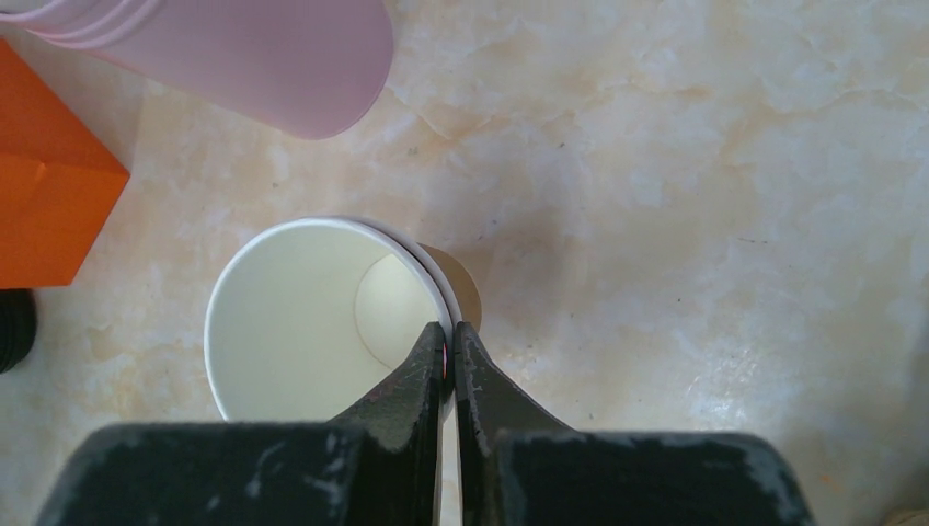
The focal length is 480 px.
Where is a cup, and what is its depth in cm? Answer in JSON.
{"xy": [330, 290], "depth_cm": 19.1}
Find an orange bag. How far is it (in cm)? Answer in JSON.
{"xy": [62, 175], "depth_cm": 31.6}
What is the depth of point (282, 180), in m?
0.312
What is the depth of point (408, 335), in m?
0.203
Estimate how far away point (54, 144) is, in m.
0.324
